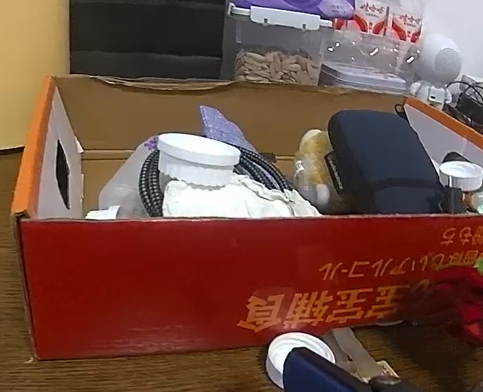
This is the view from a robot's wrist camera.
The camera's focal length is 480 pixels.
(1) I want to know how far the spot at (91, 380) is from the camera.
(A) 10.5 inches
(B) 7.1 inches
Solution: (B)
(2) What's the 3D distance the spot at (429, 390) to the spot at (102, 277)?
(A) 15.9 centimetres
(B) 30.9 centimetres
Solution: (A)
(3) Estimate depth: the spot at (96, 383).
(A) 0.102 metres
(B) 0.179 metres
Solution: (B)
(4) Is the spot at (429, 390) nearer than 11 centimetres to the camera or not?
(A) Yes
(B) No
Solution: (B)
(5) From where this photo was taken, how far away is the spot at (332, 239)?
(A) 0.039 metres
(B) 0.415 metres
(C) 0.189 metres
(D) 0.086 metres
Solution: (C)
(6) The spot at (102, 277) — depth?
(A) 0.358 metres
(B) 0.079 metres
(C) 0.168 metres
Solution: (C)
